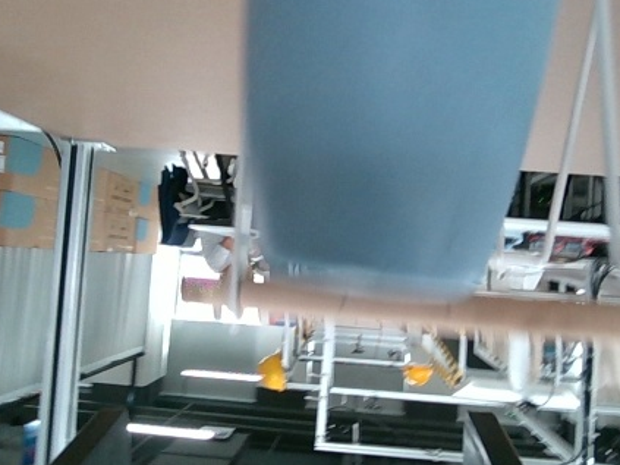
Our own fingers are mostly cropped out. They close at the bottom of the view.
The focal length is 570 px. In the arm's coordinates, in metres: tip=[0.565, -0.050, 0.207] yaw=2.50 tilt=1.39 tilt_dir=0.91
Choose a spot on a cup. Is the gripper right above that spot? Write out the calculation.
Cup: pixel (400, 77)
Spot straight below the gripper: (321, 159)
Error right in the image ≈ 0.022 m
Error up in the image ≈ -0.003 m
Image right, in the arm's axes = (cos(yaw), sin(yaw)) = (cos(2.50), sin(2.50)) = (-0.801, 0.598)
Image up, in the arm's axes = (-sin(yaw), cos(yaw)) = (-0.598, -0.801)
Move = error right × image right + error up × image up = 0.022 × (-0.801, 0.598) + (-0.003) × (-0.598, -0.801) = (-0.016, 0.016) m
Target = tip + move = (0.565, -0.050) + (-0.016, 0.016) = (0.549, -0.034) m
Distance to move = √((-0.016)² + 0.016²) = 0.023 m
Lined up (within 0.02 m)? 0.023 ≥ 0.02, so no
